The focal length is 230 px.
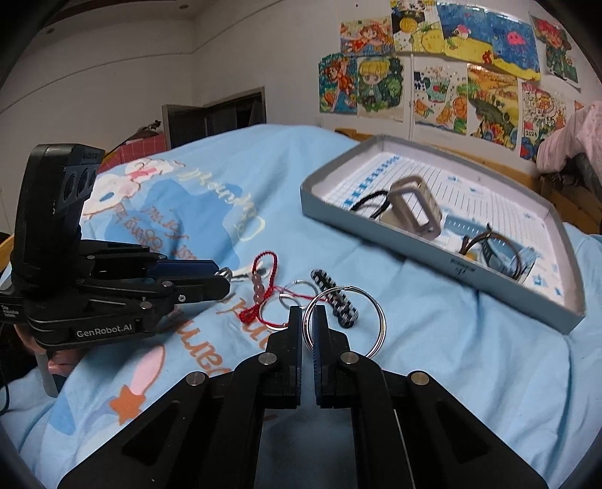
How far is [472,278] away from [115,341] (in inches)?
9.75

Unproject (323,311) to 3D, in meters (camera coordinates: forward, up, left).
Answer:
(0.116, -0.029, -0.011)

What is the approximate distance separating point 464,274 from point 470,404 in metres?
0.110

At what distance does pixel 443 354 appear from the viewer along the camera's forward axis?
0.387ft

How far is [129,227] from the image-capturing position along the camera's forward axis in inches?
7.83

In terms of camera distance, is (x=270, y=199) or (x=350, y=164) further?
(x=350, y=164)

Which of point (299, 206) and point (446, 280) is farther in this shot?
point (299, 206)

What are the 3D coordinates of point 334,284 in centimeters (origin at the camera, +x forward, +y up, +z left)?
(17.9, -2.3, -2.4)

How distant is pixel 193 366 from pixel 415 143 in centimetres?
42.7

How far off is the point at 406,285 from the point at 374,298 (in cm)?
3.1

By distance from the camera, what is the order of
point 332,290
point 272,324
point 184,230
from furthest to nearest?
point 184,230 > point 332,290 > point 272,324

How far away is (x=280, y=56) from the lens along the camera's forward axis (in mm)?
1093

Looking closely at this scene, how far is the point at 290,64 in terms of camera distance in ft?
3.567

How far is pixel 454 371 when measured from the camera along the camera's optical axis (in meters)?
0.106

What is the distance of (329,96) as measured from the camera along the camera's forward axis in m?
1.068

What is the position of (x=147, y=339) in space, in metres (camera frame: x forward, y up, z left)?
(0.115, -0.053, 0.098)

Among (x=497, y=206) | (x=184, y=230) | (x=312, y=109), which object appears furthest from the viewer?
(x=312, y=109)

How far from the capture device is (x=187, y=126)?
1516 mm

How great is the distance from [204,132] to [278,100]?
95.5cm

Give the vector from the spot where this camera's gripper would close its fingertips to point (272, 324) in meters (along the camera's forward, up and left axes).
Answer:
(0.013, -0.008, 0.021)

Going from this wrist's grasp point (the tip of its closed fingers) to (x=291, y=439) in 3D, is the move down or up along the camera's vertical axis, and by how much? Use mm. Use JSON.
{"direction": "down", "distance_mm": 50}

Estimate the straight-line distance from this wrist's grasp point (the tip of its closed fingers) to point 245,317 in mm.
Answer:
41

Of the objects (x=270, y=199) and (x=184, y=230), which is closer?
(x=184, y=230)

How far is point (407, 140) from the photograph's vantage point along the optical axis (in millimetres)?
343

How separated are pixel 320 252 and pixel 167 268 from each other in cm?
13.2

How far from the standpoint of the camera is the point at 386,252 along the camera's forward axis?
211 mm

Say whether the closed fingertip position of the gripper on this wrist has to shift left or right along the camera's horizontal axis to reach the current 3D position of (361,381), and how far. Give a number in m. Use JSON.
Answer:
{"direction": "right", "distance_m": 0.018}
